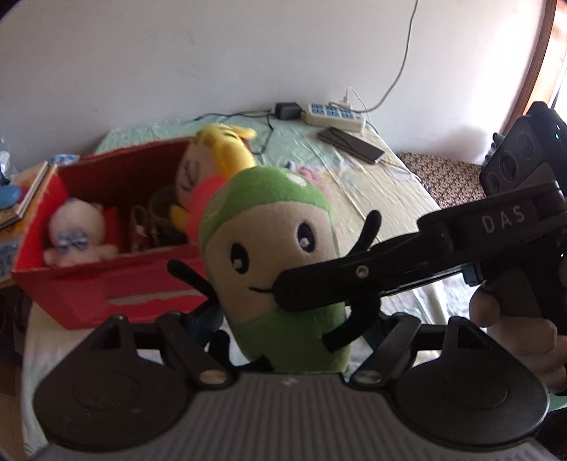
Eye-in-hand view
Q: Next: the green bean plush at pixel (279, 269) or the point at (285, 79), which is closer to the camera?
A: Going with the green bean plush at pixel (279, 269).
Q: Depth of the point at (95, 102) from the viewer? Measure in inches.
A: The depth is 19.7 inches.
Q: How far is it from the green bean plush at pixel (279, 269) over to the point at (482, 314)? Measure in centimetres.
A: Somewhere around 10.9 centimetres.
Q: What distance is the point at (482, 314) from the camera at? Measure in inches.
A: Approximately 4.3 inches.
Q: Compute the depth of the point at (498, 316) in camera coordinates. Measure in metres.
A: Roughly 0.106 metres.
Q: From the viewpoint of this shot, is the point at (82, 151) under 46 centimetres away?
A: nope
